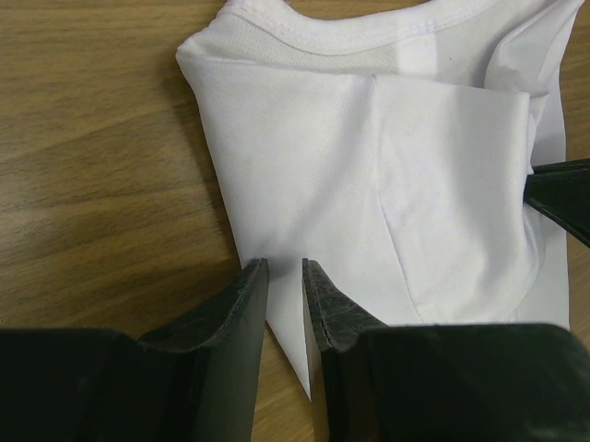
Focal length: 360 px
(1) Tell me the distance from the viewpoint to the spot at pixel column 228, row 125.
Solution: 5.1 inches, roughly.
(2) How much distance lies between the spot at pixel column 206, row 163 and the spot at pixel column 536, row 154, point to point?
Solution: About 8.8 inches.
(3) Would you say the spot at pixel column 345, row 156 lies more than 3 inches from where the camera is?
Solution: yes
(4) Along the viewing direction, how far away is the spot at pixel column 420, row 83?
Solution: I'd estimate 7.0 inches.
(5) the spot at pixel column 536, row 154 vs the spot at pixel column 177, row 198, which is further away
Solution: The spot at pixel column 536, row 154, it's more distant.
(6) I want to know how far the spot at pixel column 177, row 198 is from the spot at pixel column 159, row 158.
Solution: Approximately 0.6 inches.
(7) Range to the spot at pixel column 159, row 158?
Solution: I'd say 5.0 inches.
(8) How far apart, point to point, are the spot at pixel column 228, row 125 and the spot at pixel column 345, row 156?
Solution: They're about 2.1 inches apart.
